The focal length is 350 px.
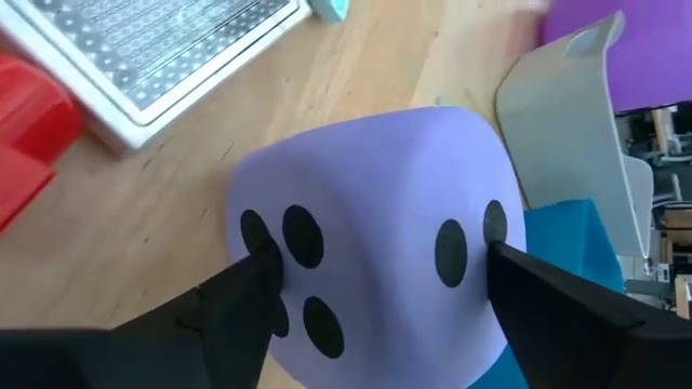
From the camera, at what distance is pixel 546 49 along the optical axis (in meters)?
0.28

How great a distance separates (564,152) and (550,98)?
4.4 centimetres

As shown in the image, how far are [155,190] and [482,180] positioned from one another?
3.73 inches

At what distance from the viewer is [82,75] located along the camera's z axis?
0.292 ft

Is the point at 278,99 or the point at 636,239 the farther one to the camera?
the point at 636,239

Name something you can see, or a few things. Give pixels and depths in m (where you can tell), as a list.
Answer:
- purple die (377, 238): 0.077 m
- white card (151, 54)

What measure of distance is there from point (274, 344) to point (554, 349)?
3.10 inches

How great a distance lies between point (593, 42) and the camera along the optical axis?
0.25 m

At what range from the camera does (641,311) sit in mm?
62

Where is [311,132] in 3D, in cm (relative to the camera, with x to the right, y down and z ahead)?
(-1.0, -1.7, 9.3)

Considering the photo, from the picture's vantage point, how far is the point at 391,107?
175mm

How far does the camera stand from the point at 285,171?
0.298ft

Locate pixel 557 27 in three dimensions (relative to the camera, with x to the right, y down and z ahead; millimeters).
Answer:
(204, -164, 338)

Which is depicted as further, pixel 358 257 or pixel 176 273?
pixel 176 273

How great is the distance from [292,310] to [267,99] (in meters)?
0.07

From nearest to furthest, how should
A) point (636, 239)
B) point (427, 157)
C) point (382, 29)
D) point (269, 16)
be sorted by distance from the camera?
point (427, 157)
point (269, 16)
point (382, 29)
point (636, 239)

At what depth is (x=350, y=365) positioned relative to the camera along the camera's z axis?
0.292ft

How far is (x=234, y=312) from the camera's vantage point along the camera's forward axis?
0.224 ft
